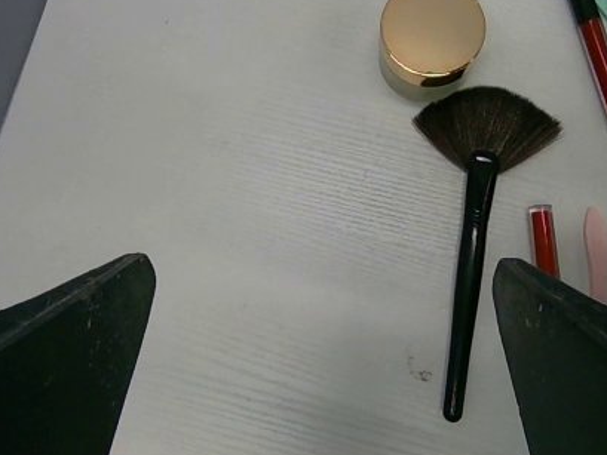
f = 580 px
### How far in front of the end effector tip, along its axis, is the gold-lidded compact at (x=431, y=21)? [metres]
approx. 0.181 m

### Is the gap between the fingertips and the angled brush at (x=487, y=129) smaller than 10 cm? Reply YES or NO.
NO

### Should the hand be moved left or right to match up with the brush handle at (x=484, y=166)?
right

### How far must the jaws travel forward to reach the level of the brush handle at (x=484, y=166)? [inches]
approx. 5.5 in

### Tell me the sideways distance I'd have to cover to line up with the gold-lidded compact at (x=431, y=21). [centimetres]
5.0 cm to the right

